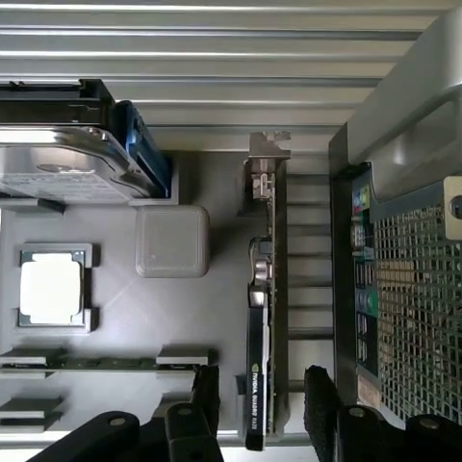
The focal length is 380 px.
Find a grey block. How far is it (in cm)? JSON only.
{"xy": [172, 242], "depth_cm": 14.8}
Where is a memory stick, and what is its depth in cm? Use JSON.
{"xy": [108, 362], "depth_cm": 27.1}
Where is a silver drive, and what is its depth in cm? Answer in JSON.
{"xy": [21, 159], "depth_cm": 16.6}
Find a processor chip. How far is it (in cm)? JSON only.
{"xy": [52, 290], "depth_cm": 26.9}
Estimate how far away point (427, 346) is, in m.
0.18
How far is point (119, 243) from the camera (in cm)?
28.7
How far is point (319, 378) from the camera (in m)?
0.13
